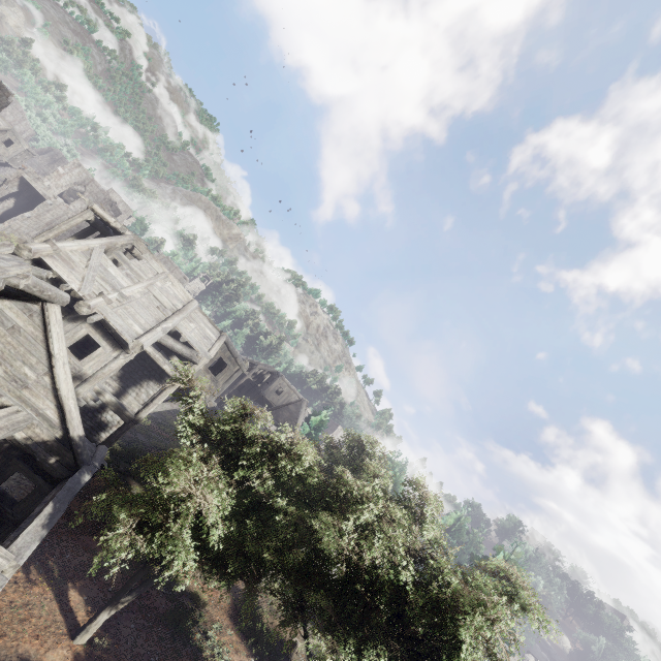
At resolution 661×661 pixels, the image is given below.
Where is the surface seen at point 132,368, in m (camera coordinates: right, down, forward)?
(-10.52, 2.01, 17.58)

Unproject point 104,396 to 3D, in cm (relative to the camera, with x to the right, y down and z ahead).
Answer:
(-1036, 301, 1518)

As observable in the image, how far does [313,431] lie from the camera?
4438cm

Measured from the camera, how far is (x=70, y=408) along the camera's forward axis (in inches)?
381

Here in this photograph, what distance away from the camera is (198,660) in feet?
34.1

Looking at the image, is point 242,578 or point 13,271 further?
point 242,578

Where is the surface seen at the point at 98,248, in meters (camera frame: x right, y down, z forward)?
(-10.07, -3.57, 14.35)

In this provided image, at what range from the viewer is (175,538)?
22.7ft

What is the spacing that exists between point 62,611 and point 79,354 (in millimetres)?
11095

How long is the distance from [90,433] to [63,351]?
9.61m

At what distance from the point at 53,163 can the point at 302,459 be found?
96.1 m

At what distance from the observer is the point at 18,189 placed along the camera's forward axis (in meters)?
36.4

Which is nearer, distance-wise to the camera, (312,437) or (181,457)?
(181,457)

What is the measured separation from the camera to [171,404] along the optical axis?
18.5m

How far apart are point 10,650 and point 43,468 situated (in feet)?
13.2

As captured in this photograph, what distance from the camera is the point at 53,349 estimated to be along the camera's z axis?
955 cm

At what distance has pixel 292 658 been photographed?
14008mm

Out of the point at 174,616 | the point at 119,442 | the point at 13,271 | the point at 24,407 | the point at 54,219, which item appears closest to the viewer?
the point at 13,271

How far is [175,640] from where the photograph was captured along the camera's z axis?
10422 millimetres

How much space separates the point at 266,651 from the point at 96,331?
46.4 ft

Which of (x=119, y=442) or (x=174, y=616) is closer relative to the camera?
(x=174, y=616)

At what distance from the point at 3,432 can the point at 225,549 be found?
616 cm

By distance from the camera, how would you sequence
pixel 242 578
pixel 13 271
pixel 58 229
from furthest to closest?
pixel 58 229
pixel 242 578
pixel 13 271
